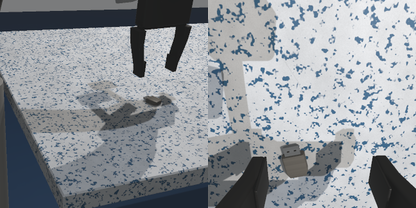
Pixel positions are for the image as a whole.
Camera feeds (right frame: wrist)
### Sideways adjustment for the plug seen at x=294, y=161?
Left 19 mm

### With 80 mm more along my pointing direction, would I still be short of the plug seen at x=294, y=161?
(1) Yes
(2) No
(2)

